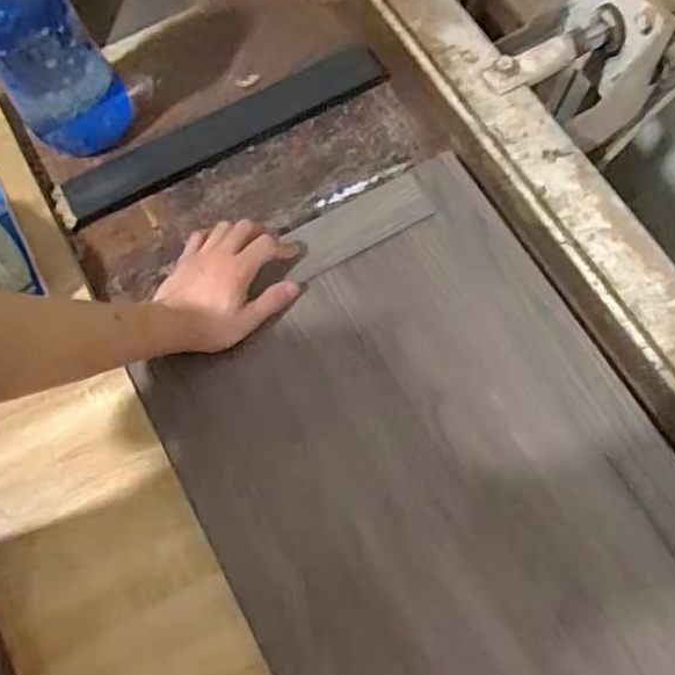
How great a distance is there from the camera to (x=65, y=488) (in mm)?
579

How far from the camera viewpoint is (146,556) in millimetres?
542

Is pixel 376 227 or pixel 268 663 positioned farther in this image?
pixel 376 227

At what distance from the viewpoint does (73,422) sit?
59.9cm

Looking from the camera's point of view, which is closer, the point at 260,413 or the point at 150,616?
the point at 150,616

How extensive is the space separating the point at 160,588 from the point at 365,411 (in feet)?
0.761

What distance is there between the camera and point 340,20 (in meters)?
0.755

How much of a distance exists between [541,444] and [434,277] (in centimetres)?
19.5

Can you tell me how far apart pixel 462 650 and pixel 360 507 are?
143 mm

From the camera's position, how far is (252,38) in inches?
30.58

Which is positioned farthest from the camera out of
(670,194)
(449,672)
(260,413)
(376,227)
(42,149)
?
(670,194)

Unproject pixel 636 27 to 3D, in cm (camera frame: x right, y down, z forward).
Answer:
(30.6, -31.4, 66.5)

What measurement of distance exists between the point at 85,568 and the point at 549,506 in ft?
1.296

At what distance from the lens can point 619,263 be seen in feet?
1.982

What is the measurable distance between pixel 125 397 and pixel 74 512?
10.8 cm

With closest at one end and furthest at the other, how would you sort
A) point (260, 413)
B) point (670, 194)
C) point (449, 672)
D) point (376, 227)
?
point (449, 672)
point (260, 413)
point (376, 227)
point (670, 194)

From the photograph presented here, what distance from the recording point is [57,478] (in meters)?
0.584

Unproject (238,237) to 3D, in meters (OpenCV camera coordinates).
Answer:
(-0.091, -0.091, 0.619)

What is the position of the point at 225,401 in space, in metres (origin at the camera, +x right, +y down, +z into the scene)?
(-0.101, 0.061, 0.597)

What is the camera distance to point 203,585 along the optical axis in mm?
529

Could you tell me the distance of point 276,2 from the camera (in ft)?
2.607

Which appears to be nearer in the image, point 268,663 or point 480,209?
point 268,663

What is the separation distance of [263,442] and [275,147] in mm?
327
